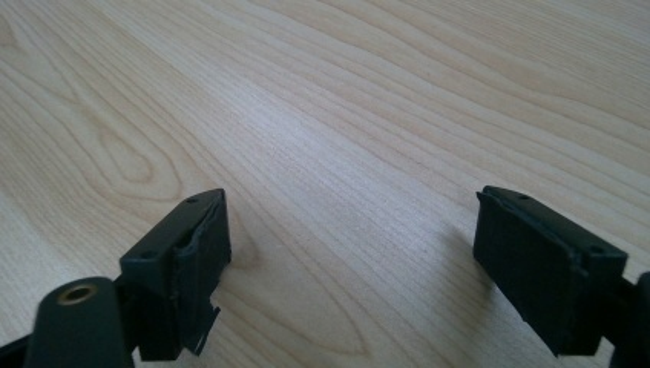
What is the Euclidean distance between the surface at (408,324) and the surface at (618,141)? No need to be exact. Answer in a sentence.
They're about 0.11 metres apart.

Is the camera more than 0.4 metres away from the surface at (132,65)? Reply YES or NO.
NO.

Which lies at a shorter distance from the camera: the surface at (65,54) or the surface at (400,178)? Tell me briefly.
Going with the surface at (400,178).

